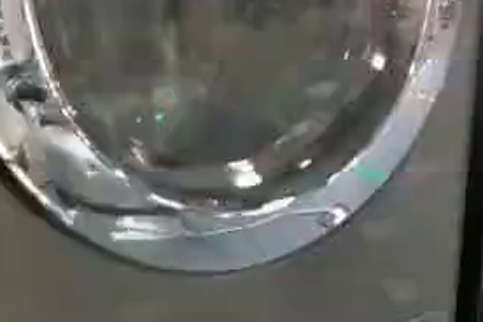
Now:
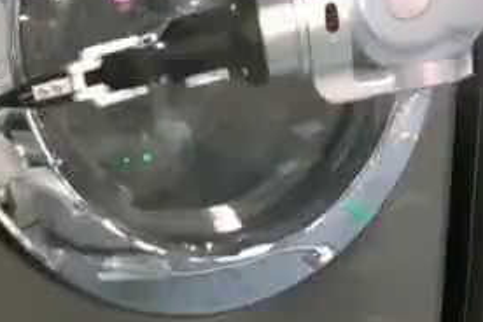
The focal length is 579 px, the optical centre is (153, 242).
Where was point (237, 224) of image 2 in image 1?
[255, 180]
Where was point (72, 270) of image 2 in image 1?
[87, 229]
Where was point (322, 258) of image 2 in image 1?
[336, 219]
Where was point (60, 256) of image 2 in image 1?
[74, 216]
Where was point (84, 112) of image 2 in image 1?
[98, 70]
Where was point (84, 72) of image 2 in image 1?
moved
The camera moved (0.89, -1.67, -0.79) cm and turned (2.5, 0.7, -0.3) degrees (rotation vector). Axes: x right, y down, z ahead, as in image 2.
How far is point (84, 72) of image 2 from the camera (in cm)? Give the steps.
Match in image 1: it moved, so can't triangulate
Depth by eye ≈ 41.7 cm
